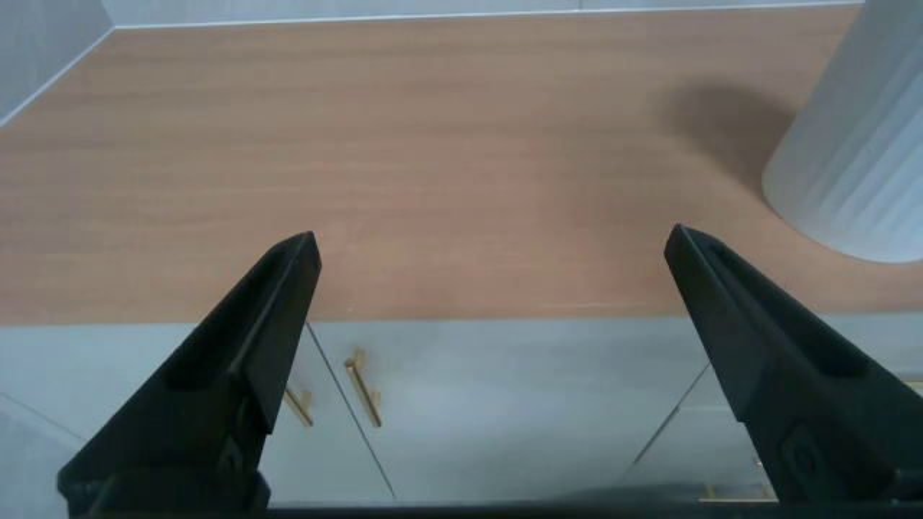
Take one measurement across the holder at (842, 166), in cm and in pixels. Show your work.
Physical size: about 17.7 cm
Edge pixels: (842, 41), (842, 253)
Apparent size = 253 - 41 = 212 px
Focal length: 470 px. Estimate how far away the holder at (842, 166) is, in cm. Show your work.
Distance from the camera = focal length * physical size / apparent size = 470 * 17.7 / 212 = 39.2 cm
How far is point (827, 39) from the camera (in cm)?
70.8
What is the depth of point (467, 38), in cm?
71.3
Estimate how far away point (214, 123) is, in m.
0.563
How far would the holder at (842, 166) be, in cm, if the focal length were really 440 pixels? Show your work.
Distance from the camera = focal length * physical size / apparent size = 440 * 17.7 / 212 = 36.7 cm
